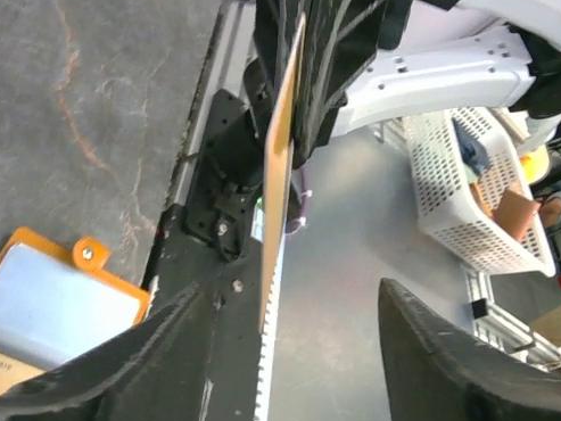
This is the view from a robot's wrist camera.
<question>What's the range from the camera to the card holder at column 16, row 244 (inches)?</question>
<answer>Estimated at 12.9 inches.</answer>
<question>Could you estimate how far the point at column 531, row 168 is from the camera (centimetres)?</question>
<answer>Around 152.8 centimetres.</answer>
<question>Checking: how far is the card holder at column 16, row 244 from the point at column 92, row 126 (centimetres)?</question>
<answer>About 13.8 centimetres, straight-line.</answer>
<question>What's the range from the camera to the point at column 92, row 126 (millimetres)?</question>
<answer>The depth is 428 millimetres.</answer>
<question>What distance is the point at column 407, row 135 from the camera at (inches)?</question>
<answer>Depth: 33.3 inches.</answer>
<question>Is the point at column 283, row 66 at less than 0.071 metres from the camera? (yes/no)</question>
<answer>no</answer>
